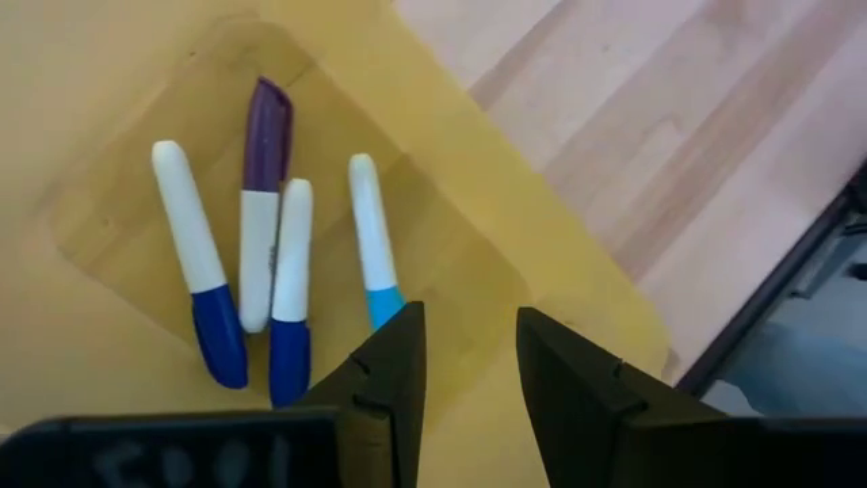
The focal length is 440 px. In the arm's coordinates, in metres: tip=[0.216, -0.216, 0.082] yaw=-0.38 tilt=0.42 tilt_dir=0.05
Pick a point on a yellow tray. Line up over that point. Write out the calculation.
Yellow tray: pixel (447, 244)
Spot straight below the gripper: (399, 269)
Offset right in the image ≈ 0.023 m
Offset up in the image ≈ 0.008 m
Image right, in the arm's axes = (cos(yaw), sin(yaw)) = (cos(-0.38), sin(-0.38)) = (0.929, -0.371)
Image up, in the arm's axes = (-sin(yaw), cos(yaw)) = (0.371, 0.929)
Move = offset right * image right + offset up * image up = 0.023 * (0.929, -0.371) + 0.008 * (0.371, 0.929) = (0.024, -0.001) m
New position = tip + move = (0.216, -0.216) + (0.024, -0.001) = (0.240, -0.217) m
Distance to move = sqrt(0.024^2 + (-0.001)^2) = 0.024 m
Lined up before the move (within 0.02 m)? 0.024 >= 0.02, so no
